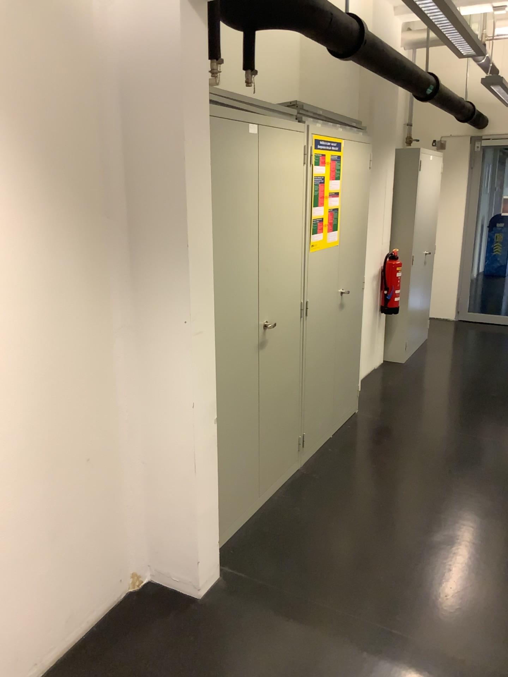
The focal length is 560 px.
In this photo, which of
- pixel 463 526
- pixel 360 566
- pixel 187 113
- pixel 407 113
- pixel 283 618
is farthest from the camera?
pixel 407 113

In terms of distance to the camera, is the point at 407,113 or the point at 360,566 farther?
the point at 407,113

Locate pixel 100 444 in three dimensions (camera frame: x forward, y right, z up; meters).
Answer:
(2.08, -0.56, -0.42)

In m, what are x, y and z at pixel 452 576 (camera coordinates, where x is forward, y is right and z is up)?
(2.36, 0.84, -1.03)

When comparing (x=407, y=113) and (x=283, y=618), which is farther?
(x=407, y=113)

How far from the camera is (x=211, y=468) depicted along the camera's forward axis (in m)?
2.20

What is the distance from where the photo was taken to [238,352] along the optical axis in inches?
101

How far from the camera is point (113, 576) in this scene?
2.24 metres

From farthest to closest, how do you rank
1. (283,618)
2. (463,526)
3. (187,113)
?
(463,526) > (283,618) > (187,113)

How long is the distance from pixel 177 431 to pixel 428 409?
2549 millimetres

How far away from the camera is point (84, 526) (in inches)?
80.8

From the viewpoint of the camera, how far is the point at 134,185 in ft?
6.42

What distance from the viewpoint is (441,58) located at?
3934 mm

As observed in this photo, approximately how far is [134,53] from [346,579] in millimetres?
2156

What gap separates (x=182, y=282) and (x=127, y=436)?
0.69m

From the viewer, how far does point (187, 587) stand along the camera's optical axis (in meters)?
2.28

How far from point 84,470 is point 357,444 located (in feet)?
6.67

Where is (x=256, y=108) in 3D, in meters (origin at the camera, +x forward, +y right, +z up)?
(2.49, 0.02, 0.98)

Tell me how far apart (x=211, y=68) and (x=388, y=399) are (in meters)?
2.95

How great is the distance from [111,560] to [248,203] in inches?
62.2

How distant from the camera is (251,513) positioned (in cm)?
281

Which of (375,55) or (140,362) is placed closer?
(140,362)

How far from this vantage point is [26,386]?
173cm
